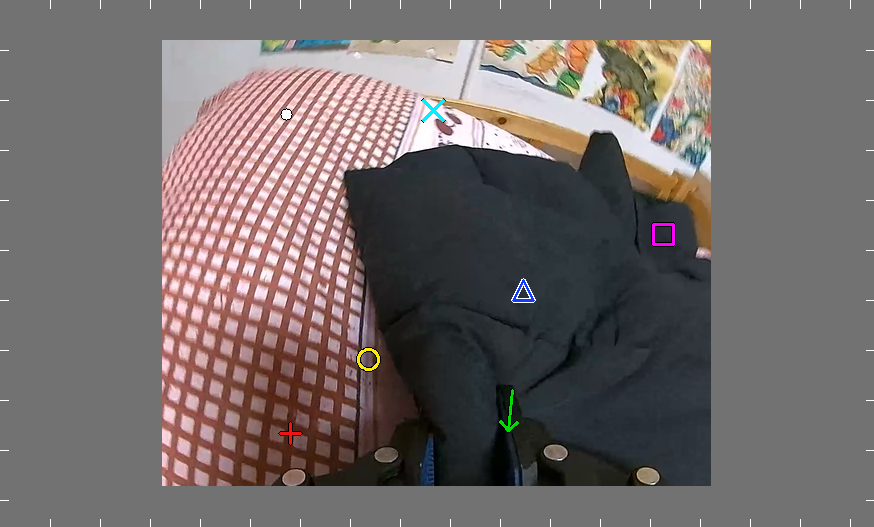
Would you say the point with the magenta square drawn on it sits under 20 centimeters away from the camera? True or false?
False.
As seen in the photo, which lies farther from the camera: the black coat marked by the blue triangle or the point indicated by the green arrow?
The black coat marked by the blue triangle, by depth.
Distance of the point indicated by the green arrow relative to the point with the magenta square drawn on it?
They're about 32.1 centimeters apart.
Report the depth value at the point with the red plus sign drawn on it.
Approximately 9.5 centimeters.
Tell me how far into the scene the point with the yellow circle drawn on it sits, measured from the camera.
It's 12.8 centimeters away.
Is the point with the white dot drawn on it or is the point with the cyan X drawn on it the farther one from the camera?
It would be the point with the cyan X drawn on it.
